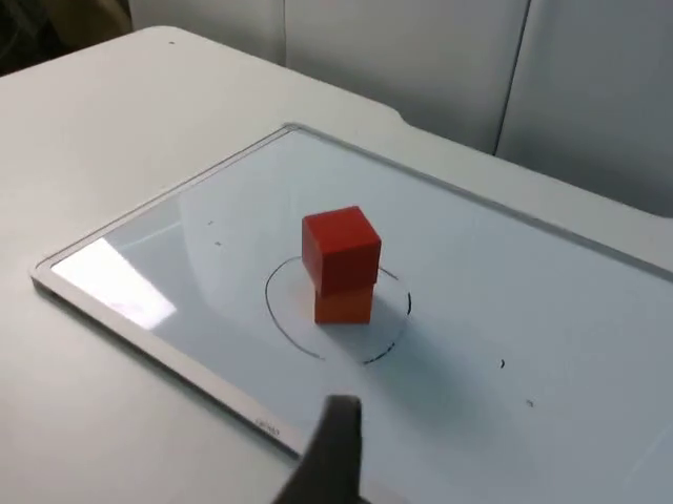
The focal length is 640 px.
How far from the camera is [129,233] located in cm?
65.1

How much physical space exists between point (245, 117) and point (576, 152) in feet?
1.429

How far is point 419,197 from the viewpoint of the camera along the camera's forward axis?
0.724 metres

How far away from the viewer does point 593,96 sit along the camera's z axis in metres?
0.774

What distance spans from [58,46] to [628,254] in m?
2.063

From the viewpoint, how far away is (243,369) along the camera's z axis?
0.521 meters

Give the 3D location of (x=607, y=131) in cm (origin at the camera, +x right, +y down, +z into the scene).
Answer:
(33.0, -16.9, 78.6)

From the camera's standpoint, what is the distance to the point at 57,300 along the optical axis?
1.904ft

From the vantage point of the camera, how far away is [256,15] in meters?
1.056

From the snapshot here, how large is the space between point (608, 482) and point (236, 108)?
658mm

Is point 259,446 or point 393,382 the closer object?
point 259,446

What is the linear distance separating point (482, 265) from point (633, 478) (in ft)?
0.795

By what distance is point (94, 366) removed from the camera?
52.5 centimetres

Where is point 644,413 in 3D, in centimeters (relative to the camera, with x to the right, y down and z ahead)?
(24.2, 11.3, 50.8)

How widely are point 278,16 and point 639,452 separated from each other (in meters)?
0.829

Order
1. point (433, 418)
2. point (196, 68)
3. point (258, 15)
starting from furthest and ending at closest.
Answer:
point (258, 15), point (196, 68), point (433, 418)

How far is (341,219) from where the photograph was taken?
1.681ft

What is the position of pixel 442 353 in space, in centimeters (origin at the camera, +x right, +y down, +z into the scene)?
(9.0, 7.1, 54.2)

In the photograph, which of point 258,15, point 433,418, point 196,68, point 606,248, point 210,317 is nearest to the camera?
point 433,418

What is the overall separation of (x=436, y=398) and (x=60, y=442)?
0.283 m

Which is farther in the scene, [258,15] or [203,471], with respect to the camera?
[258,15]

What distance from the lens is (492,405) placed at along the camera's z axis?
0.504 meters

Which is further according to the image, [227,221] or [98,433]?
[227,221]
